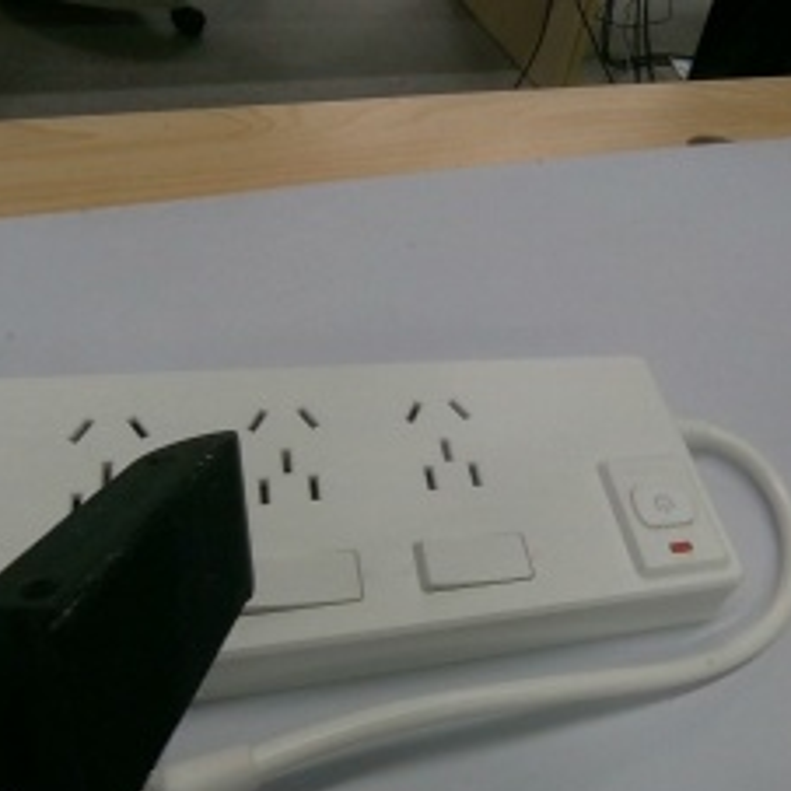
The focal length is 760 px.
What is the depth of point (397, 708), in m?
0.171
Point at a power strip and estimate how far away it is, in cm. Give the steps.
Position in the image: (484, 519)
Edges: (279, 372), (291, 684)
Size in pixels = √((291 − 279)² + (684 − 372)²) = 312 px
Real size ≈ 8.6 cm
Distance from the camera = focal length × real size ÷ size in pixels = 760 × 8.6 ÷ 312 = 20.9 cm
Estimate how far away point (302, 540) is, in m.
0.188
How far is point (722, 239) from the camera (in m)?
0.358
